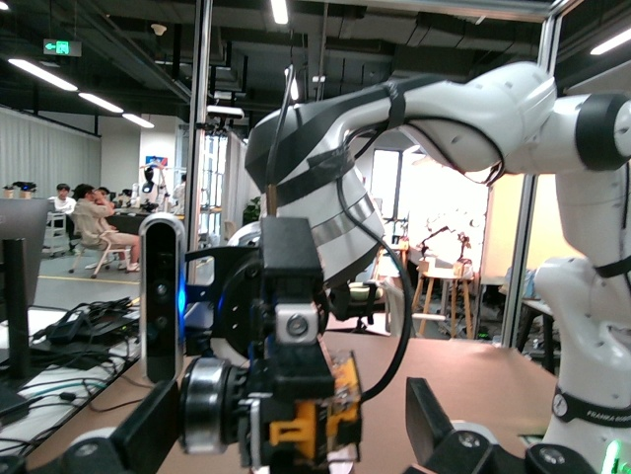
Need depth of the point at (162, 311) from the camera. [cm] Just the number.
24.5

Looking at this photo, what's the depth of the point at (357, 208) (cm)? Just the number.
41.4

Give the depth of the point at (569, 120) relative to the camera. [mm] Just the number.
473

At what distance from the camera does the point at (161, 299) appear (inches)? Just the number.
9.6

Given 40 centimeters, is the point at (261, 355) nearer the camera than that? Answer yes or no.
yes

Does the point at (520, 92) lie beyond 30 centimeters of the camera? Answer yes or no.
yes

